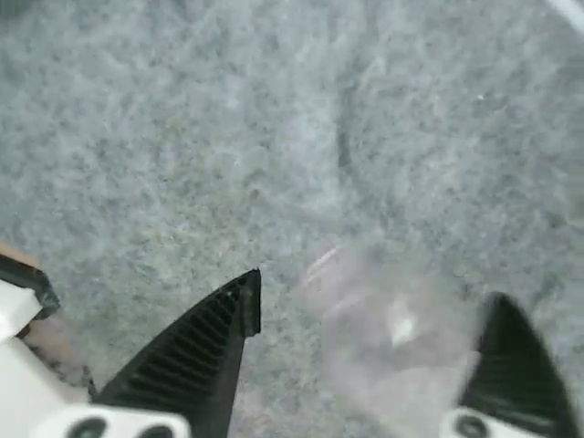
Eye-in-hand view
(1) Along the viewing direction, how far away is the spot at pixel (378, 231) in cm?
Solution: 13.2 centimeters
(2) Along the viewing direction, how far away is the spot at pixel (159, 406) in cm?
Solution: 8.2 centimeters
(3) Along the viewing direction, how far away is the spot at pixel (86, 334) in cm?
Solution: 17.2 centimeters
(4) Along the viewing direction, how far away is the spot at pixel (72, 150) in cm?
Solution: 13.2 centimeters
